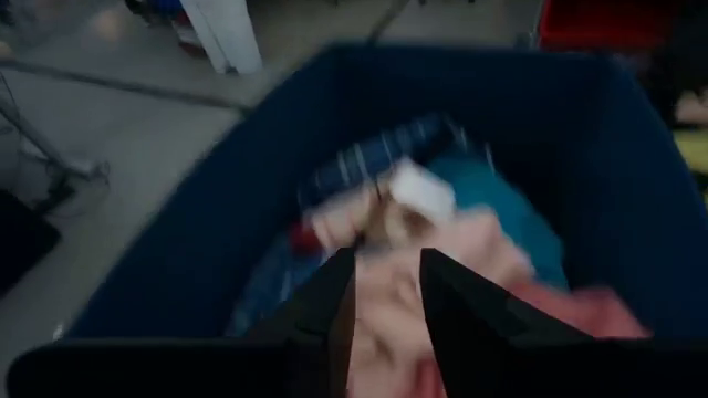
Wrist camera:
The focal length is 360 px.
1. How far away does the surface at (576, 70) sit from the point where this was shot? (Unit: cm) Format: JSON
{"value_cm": 32.0}
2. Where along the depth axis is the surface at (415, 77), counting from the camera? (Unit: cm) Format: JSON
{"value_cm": 38.5}
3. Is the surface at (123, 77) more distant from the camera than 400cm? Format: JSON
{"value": false}
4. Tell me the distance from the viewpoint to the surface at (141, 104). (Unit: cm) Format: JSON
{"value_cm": 247.2}
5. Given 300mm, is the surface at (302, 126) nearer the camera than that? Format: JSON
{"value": false}
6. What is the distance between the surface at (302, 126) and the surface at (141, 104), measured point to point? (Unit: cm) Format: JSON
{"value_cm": 261.2}
